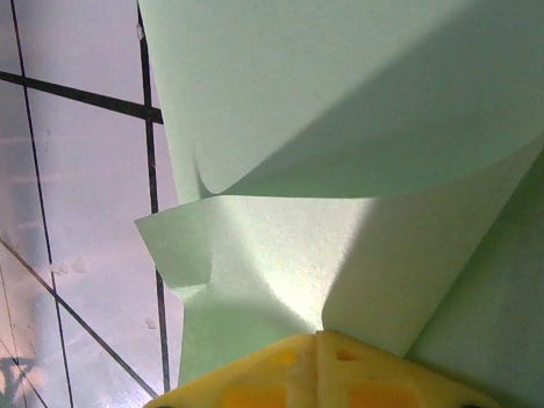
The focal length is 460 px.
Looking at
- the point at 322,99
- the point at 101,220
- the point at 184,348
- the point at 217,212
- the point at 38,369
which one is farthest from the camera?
the point at 38,369

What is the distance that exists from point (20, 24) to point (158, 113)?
101 millimetres

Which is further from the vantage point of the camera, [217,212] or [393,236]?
[217,212]

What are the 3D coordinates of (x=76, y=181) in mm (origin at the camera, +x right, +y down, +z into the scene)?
(-72, -8, 175)

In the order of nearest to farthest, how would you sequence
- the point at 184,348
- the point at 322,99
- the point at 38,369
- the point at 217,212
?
1. the point at 322,99
2. the point at 217,212
3. the point at 184,348
4. the point at 38,369

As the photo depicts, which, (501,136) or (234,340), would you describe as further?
(234,340)

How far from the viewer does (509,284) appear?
63 mm

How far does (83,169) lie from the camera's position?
16.8 centimetres

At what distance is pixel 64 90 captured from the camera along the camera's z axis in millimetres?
164

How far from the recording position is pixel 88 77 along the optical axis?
0.485 feet

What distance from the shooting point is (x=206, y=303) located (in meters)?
0.120

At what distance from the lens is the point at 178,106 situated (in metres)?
0.112

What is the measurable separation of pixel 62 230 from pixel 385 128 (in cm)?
16.8

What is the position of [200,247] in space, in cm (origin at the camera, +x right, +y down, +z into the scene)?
(-1.7, 1.0, 11.3)

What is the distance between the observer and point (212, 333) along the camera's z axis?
0.120m

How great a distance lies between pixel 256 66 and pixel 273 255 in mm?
38

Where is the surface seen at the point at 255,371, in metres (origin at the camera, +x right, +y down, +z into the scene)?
(-0.003, 0.027, 0.076)

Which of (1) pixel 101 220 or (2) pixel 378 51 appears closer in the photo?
(2) pixel 378 51

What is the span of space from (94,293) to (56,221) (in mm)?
38

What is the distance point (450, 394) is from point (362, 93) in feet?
0.156

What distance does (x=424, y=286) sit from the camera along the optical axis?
0.071 m

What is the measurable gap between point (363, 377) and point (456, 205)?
31 mm

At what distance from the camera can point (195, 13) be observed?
0.100 metres
